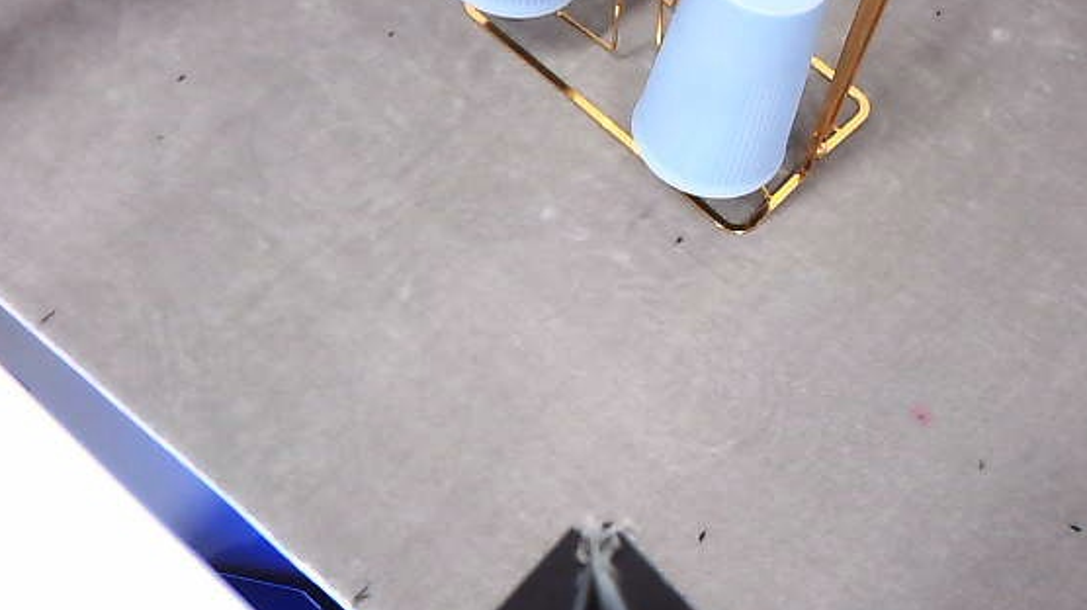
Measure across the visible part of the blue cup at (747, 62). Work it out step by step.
Actual span: about 6.6 cm
Opposite edges: (668, 31), (804, 85)
Span in pixels = sqrt((804 - 668)^2 + (85 - 31)^2) = 146 px
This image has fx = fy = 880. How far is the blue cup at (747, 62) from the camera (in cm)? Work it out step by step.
Distance = focal length * actual span / span in pixels = 880 * 6.6 / 146 = 39.8 cm
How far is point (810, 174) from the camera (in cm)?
50.6
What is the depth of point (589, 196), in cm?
49.3
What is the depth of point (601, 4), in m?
0.542
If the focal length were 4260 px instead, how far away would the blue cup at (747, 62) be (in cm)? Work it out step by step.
Distance = focal length * actual span / span in pixels = 4260 * 6.6 / 146 = 192.6 cm
